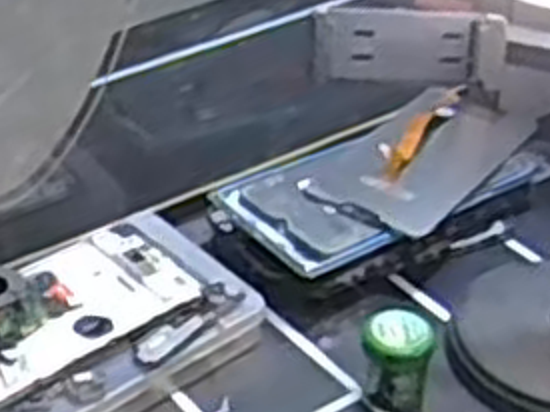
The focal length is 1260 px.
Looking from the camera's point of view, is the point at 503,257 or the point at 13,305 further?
the point at 503,257

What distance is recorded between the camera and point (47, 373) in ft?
1.801

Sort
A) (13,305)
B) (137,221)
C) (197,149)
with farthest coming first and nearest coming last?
(197,149), (137,221), (13,305)

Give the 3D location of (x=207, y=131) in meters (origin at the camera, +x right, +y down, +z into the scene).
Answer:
(-0.038, -0.042, 0.714)

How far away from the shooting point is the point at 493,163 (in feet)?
2.348

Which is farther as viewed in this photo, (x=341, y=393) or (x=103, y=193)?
(x=103, y=193)

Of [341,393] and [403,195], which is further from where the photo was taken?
[403,195]

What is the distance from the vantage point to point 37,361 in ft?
1.819

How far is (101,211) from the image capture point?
0.674 metres

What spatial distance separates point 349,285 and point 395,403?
0.074m

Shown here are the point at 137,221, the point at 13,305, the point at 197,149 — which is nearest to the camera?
the point at 13,305

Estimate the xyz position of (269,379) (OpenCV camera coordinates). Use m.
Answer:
(-0.003, 0.082, 0.603)

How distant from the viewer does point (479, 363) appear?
0.596 metres

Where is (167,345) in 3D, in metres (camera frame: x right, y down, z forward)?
(-0.049, 0.063, 0.573)

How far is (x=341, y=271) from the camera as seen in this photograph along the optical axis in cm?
63.7

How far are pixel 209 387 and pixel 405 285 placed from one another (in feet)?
0.414

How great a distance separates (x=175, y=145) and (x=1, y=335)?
0.608 feet

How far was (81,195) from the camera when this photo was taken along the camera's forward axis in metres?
0.668

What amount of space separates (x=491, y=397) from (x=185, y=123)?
0.233 metres

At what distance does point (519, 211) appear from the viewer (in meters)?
0.712

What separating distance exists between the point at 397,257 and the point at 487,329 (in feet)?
0.251

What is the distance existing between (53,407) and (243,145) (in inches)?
9.27

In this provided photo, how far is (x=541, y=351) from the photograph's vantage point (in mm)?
593
